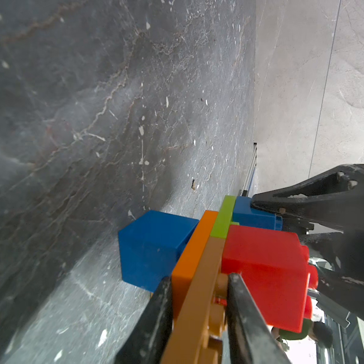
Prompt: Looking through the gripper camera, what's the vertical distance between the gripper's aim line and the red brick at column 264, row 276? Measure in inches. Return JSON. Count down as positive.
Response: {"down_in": -0.4}

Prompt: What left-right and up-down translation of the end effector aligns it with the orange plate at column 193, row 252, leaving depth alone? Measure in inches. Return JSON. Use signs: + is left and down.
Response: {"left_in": 0.1, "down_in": -0.6}

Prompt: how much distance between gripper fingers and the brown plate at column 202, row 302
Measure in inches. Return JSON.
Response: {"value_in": 1.1}

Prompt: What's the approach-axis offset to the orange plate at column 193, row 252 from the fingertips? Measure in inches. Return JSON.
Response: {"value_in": 0.2}

